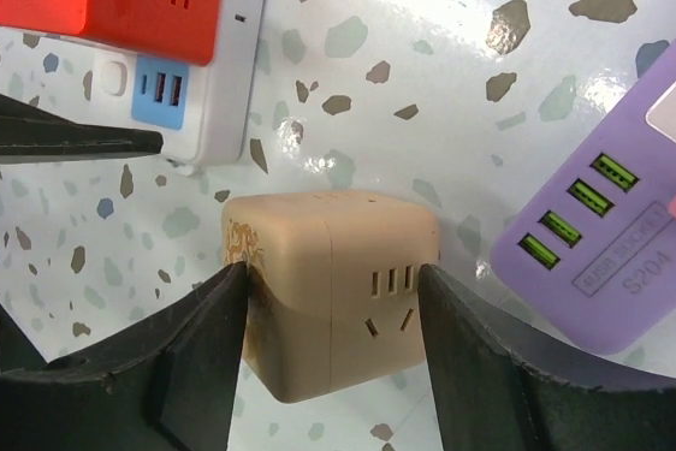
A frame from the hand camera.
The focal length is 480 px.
To close the sideways distance to the white power strip at 207,140, should the arm shift left or right as seen by the wrist camera?
Left
If the beige cube adapter had been mistakenly moved to exactly where the white power strip at 207,140 is, which way would it need to go back in the image, left or right?
Right
If a gradient fades the image to black at its top edge, which of the white power strip at 207,140 or the beige cube adapter would be dimmed more?
The white power strip
Moving the beige cube adapter and the white power strip at 207,140 only sideways so that one eclipses the other as seen from the camera, which gets eclipsed, the beige cube adapter or the white power strip at 207,140?
The white power strip
Would `dist(the beige cube adapter) < dist(the white power strip at 207,140)` evaluate to true, with dist measured from the camera?
Yes
With image rows numbered from the top starting at zero, is the row number of the white power strip at 207,140 larger than that of the purple power strip at 635,262?
No
